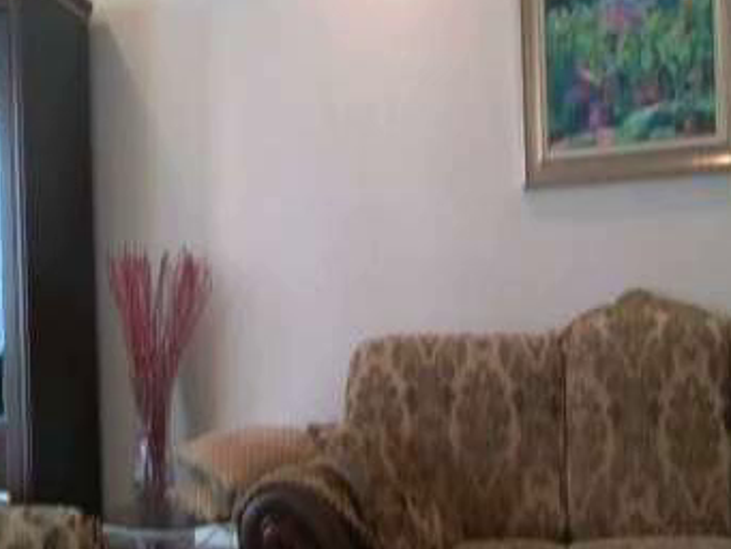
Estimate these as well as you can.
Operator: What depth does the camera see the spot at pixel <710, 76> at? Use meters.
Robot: 2.45 meters
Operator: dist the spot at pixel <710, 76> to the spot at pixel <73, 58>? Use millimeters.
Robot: 2463 millimeters
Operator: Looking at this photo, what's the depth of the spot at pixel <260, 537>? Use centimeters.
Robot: 180 centimeters
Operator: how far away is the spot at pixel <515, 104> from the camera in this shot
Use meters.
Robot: 2.63 meters
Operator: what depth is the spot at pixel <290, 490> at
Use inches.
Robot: 70 inches
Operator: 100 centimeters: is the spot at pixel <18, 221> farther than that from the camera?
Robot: yes
